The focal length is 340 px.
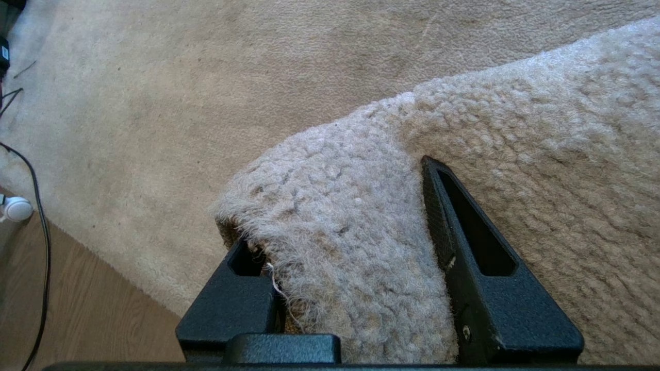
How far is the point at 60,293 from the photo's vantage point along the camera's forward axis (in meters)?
0.685

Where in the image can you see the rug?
(334,216)

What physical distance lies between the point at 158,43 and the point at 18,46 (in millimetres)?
907

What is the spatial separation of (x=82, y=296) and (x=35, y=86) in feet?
2.548

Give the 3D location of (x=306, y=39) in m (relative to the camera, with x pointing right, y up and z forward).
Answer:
(-0.036, 0.221, 0.487)

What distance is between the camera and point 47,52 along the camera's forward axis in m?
1.027

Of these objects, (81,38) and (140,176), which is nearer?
(140,176)

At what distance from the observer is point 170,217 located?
556mm

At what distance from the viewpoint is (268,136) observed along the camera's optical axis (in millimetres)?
481

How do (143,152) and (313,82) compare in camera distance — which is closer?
(313,82)

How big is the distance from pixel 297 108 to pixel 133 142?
1.326 ft

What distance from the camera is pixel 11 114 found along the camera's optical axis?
1063mm

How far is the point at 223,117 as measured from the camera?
0.542 metres

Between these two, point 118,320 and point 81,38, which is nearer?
point 118,320

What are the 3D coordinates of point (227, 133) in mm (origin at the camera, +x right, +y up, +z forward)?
(-163, 90, 528)

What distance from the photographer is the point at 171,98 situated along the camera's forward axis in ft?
2.071

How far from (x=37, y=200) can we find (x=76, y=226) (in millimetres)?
234

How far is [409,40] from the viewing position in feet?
1.306
